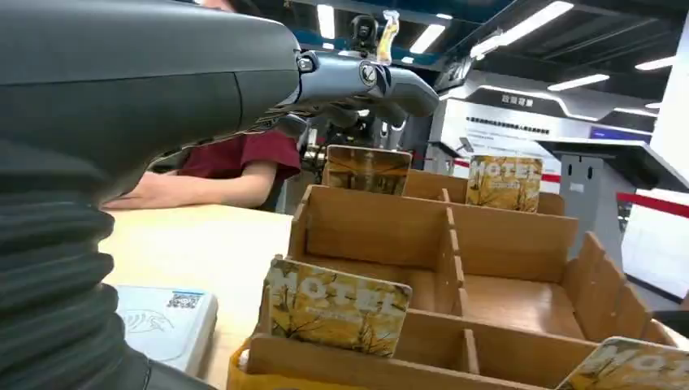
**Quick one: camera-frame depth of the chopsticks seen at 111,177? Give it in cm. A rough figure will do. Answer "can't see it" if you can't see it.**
can't see it

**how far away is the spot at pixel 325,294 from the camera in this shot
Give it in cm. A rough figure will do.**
13

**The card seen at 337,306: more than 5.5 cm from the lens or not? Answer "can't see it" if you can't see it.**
yes

